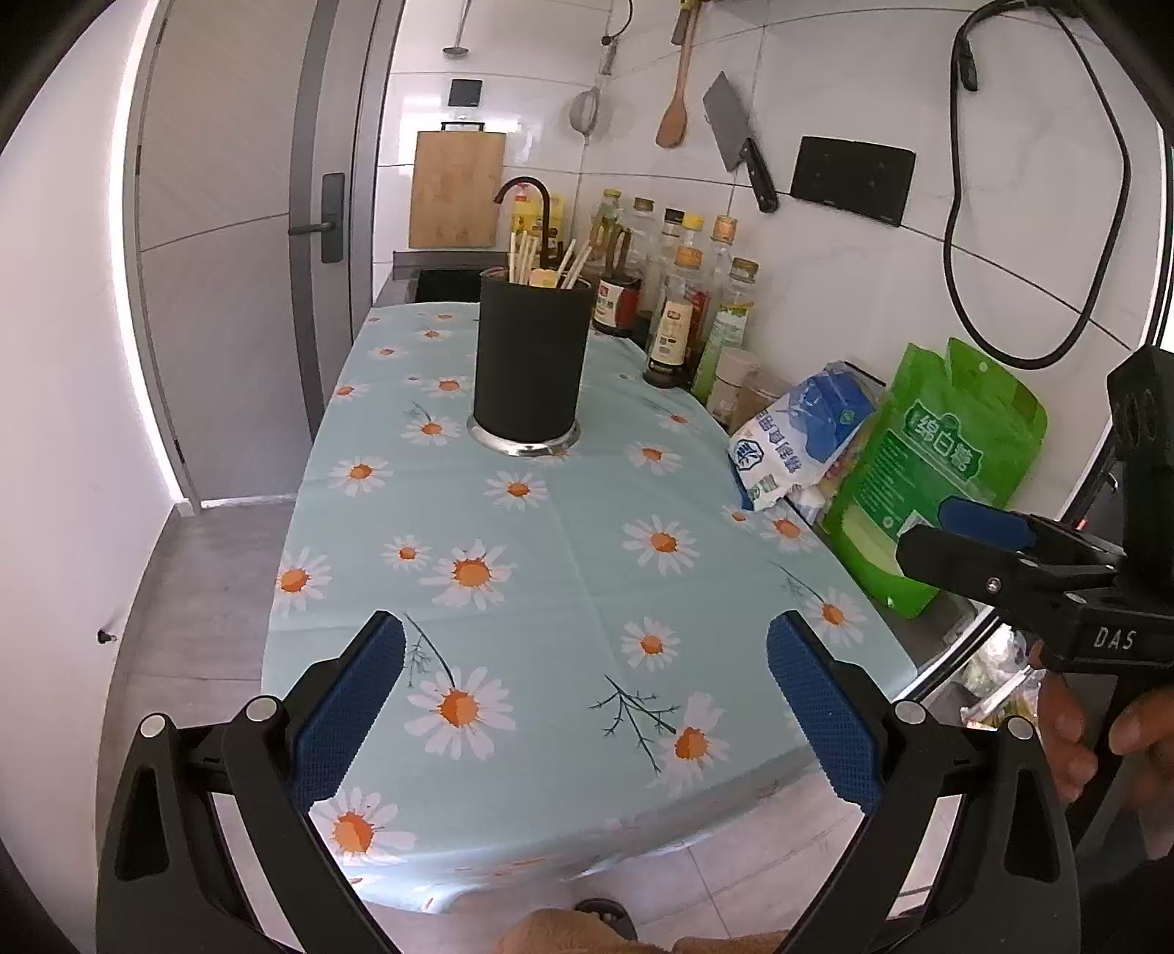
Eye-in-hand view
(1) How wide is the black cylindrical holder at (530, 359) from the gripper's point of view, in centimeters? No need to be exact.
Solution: 10 cm
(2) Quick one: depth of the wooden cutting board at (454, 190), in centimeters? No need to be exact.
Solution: 103 cm
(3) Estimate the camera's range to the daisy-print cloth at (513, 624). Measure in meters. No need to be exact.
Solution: 0.28 m
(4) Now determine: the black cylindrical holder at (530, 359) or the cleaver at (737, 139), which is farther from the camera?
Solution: the cleaver
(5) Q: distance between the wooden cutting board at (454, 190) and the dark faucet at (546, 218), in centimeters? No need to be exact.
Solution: 29 cm
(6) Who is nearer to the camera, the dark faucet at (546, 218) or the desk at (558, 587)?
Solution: the desk
